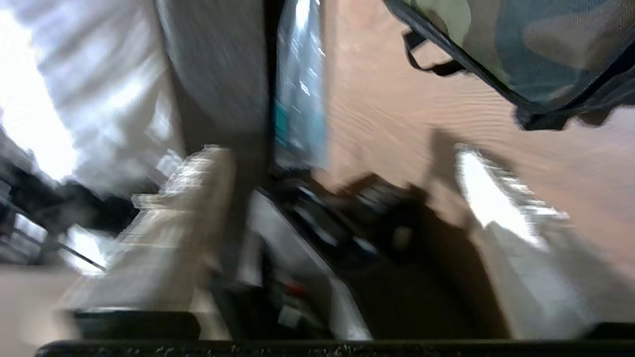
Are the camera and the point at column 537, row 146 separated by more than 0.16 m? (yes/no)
Yes.
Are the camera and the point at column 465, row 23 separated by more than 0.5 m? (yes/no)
No.
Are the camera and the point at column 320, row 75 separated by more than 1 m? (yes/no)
No.
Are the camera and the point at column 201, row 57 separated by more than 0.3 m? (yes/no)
Yes.
